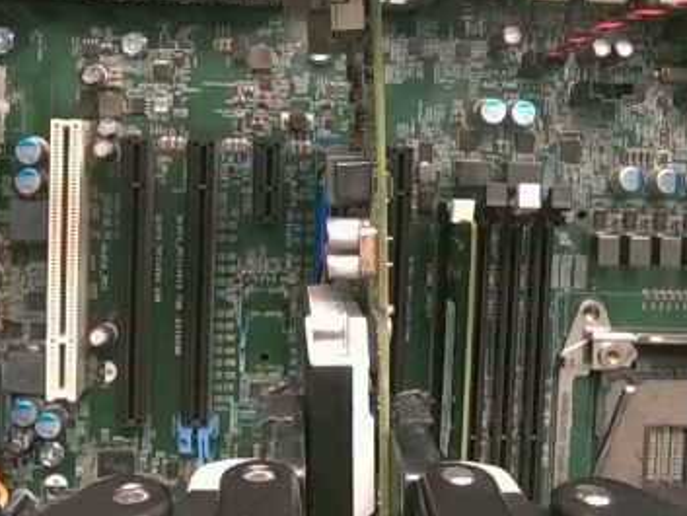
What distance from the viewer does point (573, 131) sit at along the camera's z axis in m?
0.25

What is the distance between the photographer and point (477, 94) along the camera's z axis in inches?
9.72

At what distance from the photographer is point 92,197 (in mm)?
237

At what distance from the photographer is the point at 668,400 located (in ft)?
0.87

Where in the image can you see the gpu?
[337, 370]

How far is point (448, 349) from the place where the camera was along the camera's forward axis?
0.25 meters

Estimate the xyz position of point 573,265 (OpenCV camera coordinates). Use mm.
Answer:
(75, 2, 257)

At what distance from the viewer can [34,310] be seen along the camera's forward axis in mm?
241

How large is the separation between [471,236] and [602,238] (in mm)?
57

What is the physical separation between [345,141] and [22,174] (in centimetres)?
10.1

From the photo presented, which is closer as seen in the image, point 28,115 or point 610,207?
point 28,115

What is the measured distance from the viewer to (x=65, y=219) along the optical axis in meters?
0.23

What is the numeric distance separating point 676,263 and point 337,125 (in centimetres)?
11.8

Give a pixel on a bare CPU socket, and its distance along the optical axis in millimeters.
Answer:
(672, 411), 266 millimeters

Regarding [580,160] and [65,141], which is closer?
[65,141]

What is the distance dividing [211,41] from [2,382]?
0.417 feet

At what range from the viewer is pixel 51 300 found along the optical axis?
0.23 m

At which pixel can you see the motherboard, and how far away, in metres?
(205, 100), 0.238 metres

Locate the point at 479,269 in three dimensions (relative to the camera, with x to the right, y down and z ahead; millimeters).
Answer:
(44, 3, 252)
